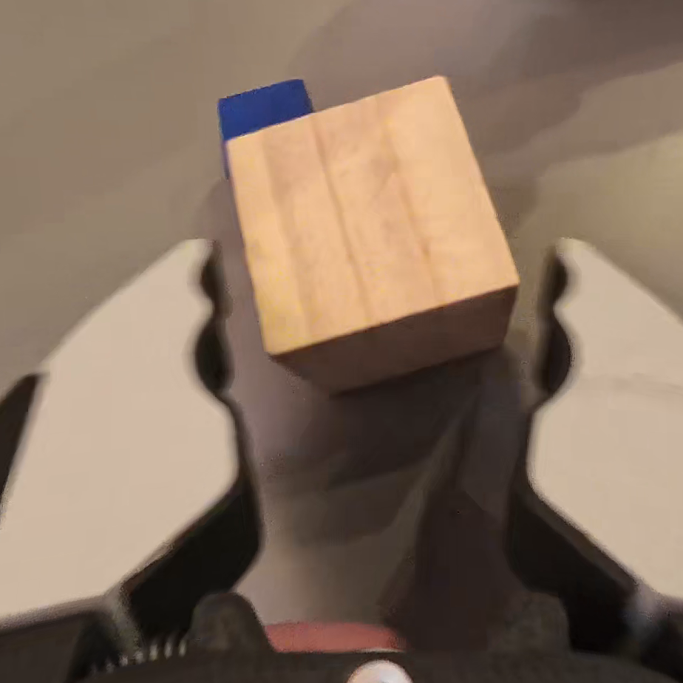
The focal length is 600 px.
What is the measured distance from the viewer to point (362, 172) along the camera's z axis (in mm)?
121

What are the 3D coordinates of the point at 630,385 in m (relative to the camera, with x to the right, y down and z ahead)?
(0.042, 0.006, 0.084)

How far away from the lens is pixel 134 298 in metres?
0.11

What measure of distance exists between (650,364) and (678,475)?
21 millimetres

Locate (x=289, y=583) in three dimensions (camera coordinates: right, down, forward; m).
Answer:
(-0.012, 0.058, 0.154)

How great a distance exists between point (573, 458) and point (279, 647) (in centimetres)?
10.4

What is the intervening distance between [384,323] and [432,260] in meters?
0.01

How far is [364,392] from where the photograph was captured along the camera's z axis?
16.2cm

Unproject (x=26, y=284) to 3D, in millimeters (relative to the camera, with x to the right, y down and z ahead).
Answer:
(-97, -19, 193)

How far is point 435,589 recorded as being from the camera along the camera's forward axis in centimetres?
14.7

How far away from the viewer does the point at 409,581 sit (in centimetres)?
14.8

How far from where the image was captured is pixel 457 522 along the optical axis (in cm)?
14.9

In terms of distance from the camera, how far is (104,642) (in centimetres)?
6.6

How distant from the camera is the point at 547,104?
0.17m

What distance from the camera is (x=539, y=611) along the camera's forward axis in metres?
0.06
